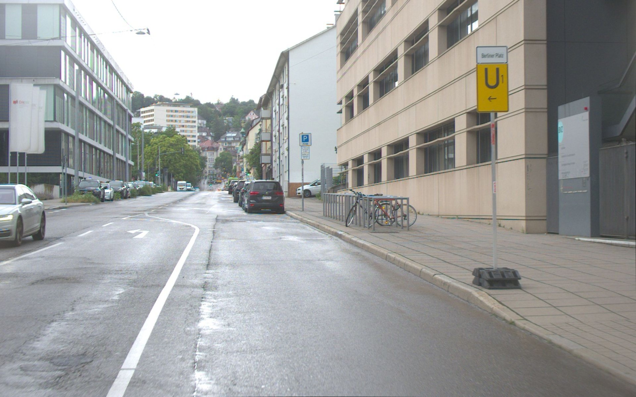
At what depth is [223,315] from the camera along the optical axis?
12.5m

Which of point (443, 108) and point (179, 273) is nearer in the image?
point (179, 273)

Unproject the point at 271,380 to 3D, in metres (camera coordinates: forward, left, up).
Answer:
(8.66, 0.34, -1.41)

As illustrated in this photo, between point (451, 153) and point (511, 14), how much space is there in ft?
48.6

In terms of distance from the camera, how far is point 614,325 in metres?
11.4

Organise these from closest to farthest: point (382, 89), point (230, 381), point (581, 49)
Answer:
point (230, 381)
point (581, 49)
point (382, 89)

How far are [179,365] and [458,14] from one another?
34029 mm

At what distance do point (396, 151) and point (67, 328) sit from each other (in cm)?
4372

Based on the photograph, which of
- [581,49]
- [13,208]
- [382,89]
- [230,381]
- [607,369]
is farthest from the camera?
[382,89]

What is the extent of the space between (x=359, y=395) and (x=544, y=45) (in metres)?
23.0

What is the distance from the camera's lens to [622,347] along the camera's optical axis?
10.1m

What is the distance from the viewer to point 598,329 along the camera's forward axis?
11278 mm

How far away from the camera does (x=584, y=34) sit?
3181 centimetres

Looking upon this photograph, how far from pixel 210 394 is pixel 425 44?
131 feet

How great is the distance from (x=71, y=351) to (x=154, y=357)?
32.7 inches

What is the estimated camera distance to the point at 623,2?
3188cm

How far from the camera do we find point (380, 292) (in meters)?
14.9

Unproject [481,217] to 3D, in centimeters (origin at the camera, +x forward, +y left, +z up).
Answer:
(3649, -531, -74)

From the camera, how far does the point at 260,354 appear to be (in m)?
9.87

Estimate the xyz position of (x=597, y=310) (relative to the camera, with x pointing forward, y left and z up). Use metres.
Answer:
(12.40, -3.08, -1.27)

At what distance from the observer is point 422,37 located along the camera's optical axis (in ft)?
160

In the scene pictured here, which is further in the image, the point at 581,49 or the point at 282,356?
the point at 581,49

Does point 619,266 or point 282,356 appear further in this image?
point 619,266
